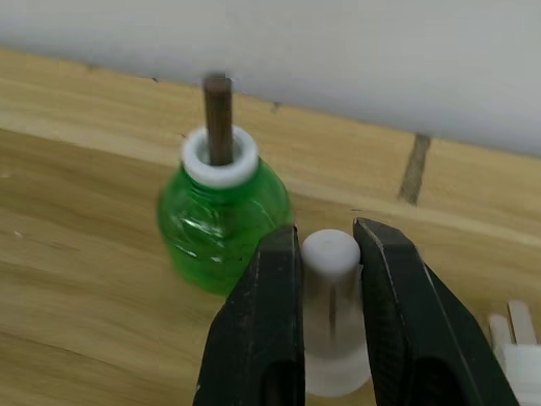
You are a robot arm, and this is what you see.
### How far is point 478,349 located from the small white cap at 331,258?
It comes to 1.3 inches.

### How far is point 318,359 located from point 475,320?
It comes to 1.9 inches.

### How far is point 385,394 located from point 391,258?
It comes to 0.9 inches.

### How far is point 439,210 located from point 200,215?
It comes to 4.6 inches.

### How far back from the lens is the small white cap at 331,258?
That's 3.4 inches.

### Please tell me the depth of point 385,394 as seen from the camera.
Somewhere near 2.8 inches.

